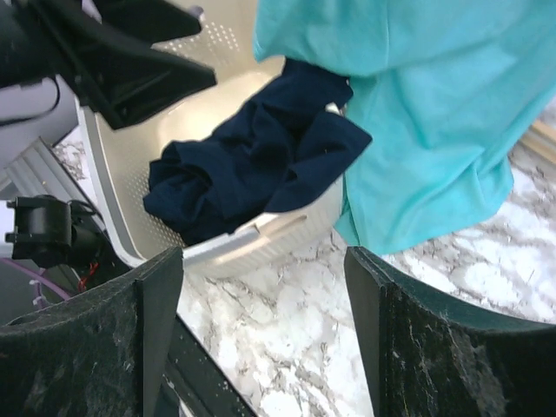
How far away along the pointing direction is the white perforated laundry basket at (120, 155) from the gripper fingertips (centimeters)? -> 26.3 centimeters
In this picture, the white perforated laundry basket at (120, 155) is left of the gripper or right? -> Left
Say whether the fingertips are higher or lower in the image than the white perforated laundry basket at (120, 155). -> Lower
